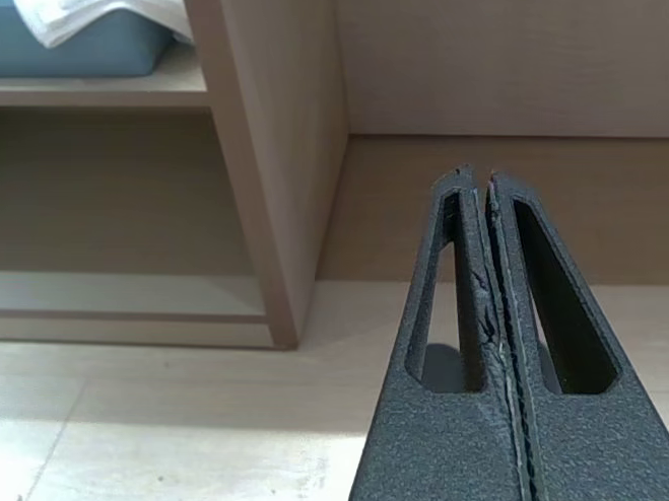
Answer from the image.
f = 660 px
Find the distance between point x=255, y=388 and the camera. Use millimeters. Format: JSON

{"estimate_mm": 934}

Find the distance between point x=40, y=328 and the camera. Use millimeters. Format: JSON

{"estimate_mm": 1014}

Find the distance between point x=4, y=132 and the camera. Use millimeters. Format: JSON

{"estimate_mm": 1303}

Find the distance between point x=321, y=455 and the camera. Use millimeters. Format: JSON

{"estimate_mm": 848}

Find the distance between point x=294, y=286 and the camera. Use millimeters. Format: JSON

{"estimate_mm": 919}

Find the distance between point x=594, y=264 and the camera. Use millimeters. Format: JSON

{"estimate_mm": 999}

